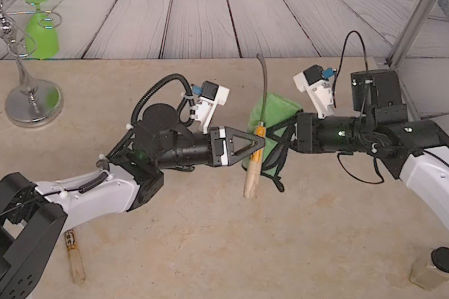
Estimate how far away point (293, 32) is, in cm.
120.9
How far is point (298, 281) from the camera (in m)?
0.847
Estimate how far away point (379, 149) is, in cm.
58.2
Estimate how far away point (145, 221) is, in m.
0.935
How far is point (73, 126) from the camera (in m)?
1.096
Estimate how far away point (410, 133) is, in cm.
57.2
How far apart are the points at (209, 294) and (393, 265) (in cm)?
37.6
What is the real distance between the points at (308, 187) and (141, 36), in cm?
58.7
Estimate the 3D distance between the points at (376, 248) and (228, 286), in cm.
32.2
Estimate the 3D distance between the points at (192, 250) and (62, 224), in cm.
46.8
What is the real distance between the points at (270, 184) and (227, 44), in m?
0.551
